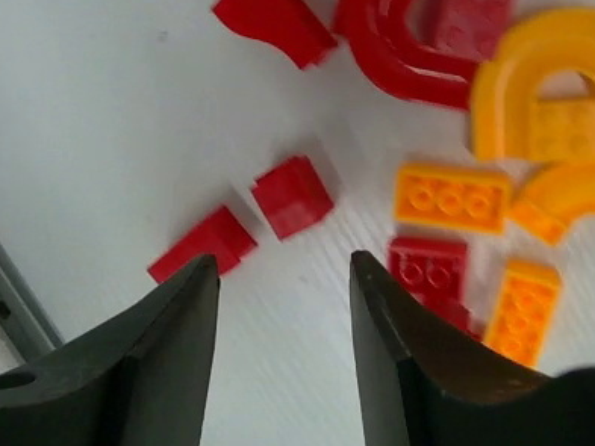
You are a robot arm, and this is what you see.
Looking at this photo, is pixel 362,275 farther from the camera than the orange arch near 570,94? no
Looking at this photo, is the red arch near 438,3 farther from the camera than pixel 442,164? no
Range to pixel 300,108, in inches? Pixel 300,108 sits about 7.3 in away.
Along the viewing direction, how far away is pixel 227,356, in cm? Close to 22.7 cm.
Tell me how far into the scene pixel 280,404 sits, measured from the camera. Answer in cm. About 22.7 cm from the camera.
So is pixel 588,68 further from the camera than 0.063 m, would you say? yes
